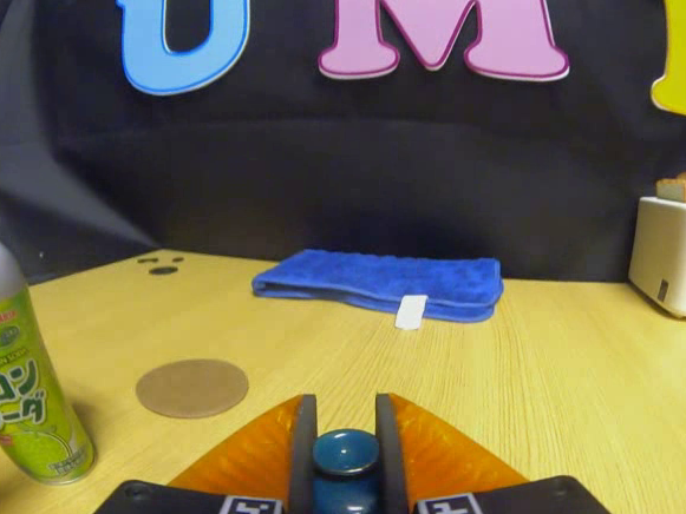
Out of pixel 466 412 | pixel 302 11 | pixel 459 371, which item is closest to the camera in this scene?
pixel 466 412

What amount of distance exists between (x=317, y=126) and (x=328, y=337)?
37.5 cm

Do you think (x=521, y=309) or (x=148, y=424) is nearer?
(x=148, y=424)

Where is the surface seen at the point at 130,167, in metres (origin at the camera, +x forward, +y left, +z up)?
(0.689, 0.450, 0.207)

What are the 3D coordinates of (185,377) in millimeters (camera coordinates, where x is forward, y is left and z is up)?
(305, 141, -125)

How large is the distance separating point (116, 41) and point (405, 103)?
0.597 metres

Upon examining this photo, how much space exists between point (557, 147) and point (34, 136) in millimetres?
1075

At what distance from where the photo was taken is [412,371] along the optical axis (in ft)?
1.118

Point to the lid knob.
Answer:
(343, 465)

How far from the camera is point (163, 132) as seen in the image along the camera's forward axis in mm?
632

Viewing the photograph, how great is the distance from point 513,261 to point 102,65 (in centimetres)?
91.6

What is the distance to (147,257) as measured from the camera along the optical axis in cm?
78.3

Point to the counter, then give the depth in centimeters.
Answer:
(589,391), 26.4 centimeters

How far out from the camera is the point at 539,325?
42.8cm

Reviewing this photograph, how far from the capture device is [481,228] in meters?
0.592

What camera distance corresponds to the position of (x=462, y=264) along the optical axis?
2.034 ft

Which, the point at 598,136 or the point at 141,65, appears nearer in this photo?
the point at 598,136

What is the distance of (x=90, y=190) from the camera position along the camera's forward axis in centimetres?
73.0

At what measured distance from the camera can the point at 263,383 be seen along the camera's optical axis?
0.315m
